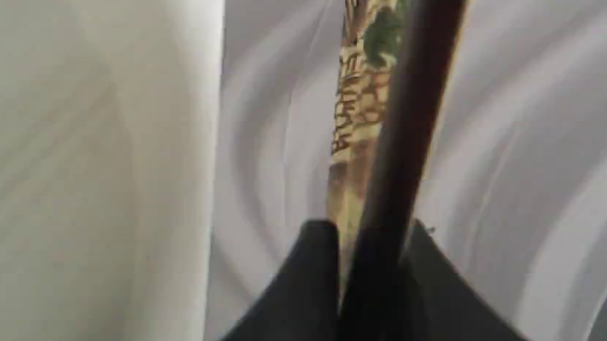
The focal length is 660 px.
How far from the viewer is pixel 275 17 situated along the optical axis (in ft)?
4.465

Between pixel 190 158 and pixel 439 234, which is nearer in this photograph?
pixel 190 158

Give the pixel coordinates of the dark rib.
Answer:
[415, 70]

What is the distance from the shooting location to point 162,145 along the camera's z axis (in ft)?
1.379

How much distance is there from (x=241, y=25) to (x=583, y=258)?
37.55 inches

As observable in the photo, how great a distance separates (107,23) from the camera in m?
0.313

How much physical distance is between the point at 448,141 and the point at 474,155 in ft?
0.220

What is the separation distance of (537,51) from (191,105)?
1029 millimetres

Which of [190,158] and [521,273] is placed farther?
[521,273]

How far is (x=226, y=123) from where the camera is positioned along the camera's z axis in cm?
156.5

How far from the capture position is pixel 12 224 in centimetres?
29.3

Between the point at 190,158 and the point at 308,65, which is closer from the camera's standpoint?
the point at 190,158

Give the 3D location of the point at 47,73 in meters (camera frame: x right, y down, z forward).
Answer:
(-0.106, -0.041, 0.282)

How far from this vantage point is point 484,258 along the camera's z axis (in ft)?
5.387

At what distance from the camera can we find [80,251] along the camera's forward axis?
36.2 centimetres

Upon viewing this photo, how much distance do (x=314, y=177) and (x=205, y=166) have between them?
111.2 cm

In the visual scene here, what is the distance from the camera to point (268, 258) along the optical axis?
6.031ft

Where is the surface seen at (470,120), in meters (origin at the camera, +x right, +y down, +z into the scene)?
(0.371, -0.110, 1.439)
